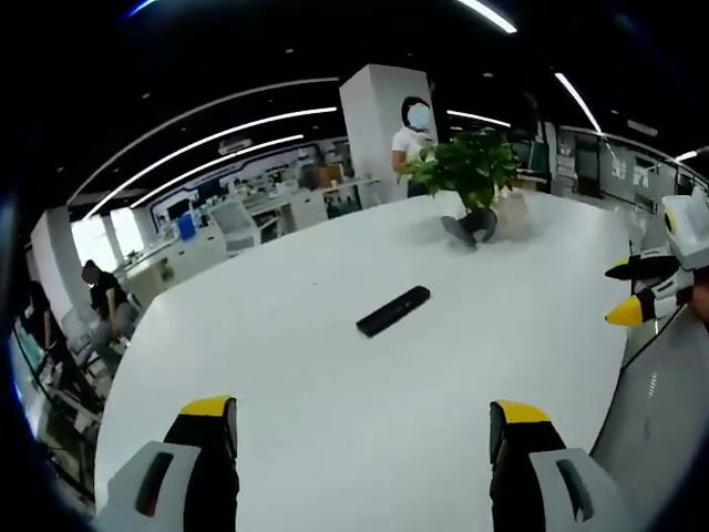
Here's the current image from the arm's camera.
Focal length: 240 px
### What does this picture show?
A fisheye view of an office shows a white table with a slim black object and a leafy green plant on it, gripper fingers with yellow tips in front, and a few people in the background.

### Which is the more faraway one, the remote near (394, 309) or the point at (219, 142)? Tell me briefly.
Probably the point at (219, 142).

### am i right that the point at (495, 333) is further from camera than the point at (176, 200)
No

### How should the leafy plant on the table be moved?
Hold it by its base rather than its leaves, and keep it upright.

